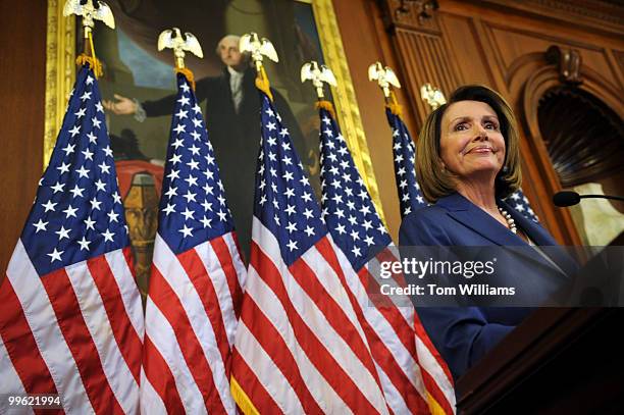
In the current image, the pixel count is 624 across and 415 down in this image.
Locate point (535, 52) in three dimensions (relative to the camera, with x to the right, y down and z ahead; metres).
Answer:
(2.53, -1.75, 6.70)

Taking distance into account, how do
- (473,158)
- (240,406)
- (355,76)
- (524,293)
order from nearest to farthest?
1. (524,293)
2. (473,158)
3. (240,406)
4. (355,76)

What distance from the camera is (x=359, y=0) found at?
19.6ft

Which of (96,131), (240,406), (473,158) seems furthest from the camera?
(96,131)

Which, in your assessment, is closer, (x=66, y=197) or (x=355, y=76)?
(x=66, y=197)

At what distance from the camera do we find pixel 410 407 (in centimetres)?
334

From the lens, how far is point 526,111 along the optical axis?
19.7 feet

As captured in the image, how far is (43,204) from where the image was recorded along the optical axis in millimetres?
3068

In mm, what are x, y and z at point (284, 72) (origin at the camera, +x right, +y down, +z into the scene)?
(-231, -1149, 5059)

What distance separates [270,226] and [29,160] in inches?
65.7

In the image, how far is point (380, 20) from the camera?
5957 mm

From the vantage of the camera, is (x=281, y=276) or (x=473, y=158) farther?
(x=281, y=276)

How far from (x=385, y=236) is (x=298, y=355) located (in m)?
1.23

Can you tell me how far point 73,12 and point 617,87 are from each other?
600 centimetres

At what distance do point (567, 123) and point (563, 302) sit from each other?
676 centimetres

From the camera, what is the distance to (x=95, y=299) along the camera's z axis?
2922 millimetres

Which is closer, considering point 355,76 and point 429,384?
point 429,384

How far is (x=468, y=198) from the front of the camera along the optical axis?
6.82 ft

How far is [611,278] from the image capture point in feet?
2.80

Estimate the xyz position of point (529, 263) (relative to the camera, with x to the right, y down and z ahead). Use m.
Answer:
(0.63, 0.16, 1.71)

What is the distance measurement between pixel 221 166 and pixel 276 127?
564mm

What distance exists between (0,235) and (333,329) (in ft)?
6.75

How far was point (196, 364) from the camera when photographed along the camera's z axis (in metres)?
2.90
